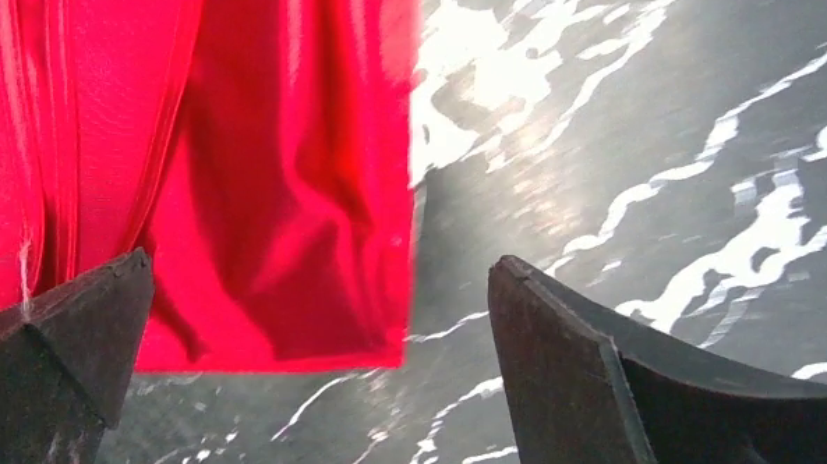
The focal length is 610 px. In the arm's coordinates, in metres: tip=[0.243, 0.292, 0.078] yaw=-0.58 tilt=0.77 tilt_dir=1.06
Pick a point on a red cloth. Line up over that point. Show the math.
Red cloth: pixel (138, 17)
Where the gripper would land: (331, 232)
Offset right in the image ~ -0.063 m
Offset up in the image ~ 0.071 m
Image right, in the arm's axes = (cos(yaw), sin(yaw)) = (cos(-0.58), sin(-0.58)) = (0.836, -0.548)
Image up, in the arm's axes = (-sin(yaw), cos(yaw)) = (0.548, 0.836)
Move = offset right * image right + offset up * image up = -0.063 * (0.836, -0.548) + 0.071 * (0.548, 0.836) = (-0.014, 0.094) m
Goal = tip + move = (0.243, 0.292) + (-0.014, 0.094) = (0.229, 0.386) m
Length of the move = sqrt((-0.014)**2 + 0.094**2) = 0.095 m
Lined up to begin with (within 0.02 m)? 0.095 >= 0.02, so no
